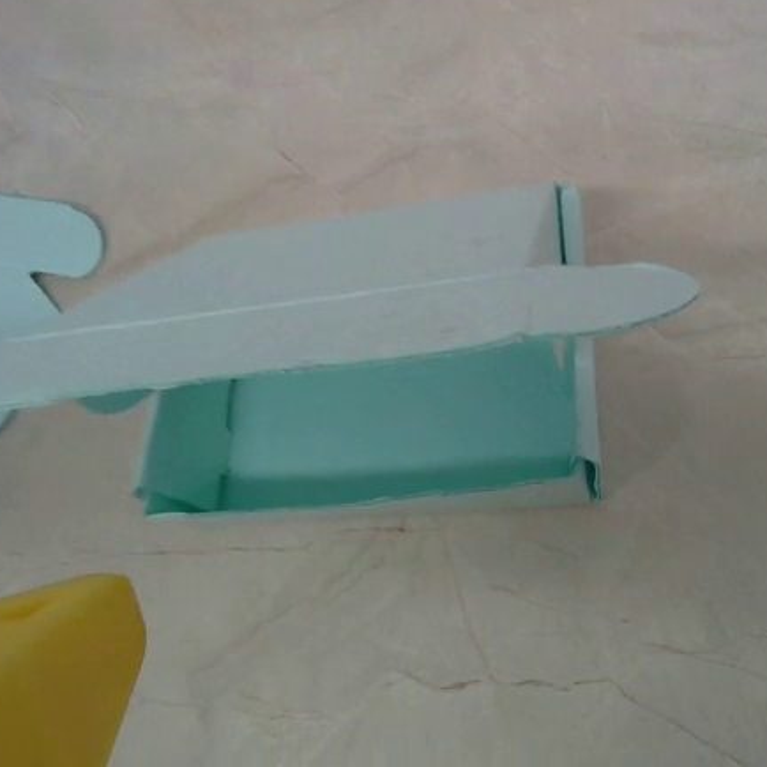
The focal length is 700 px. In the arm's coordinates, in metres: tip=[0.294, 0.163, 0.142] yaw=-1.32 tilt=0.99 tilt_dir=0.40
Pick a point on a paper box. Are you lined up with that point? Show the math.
Paper box: pixel (389, 356)
Where the gripper would land, going straight down: (586, 679)
Gap right in the image: about -0.019 m
Gap up in the image: about 0.046 m
Image right, in the arm's axes = (cos(yaw), sin(yaw)) = (cos(-1.32), sin(-1.32)) = (0.248, -0.969)
Image up, in the arm's axes = (-sin(yaw), cos(yaw)) = (0.969, 0.248)
Move = gap right * image right + gap up * image up = -0.019 * (0.248, -0.969) + 0.046 * (0.969, 0.248) = (0.040, 0.030) m
Goal = tip + move = (0.294, 0.163) + (0.040, 0.030) = (0.334, 0.193) m
Distance to move = sqrt(0.040^2 + 0.030^2) = 0.050 m
Lined up (within 0.02 m)? 0.050 >= 0.02, so no
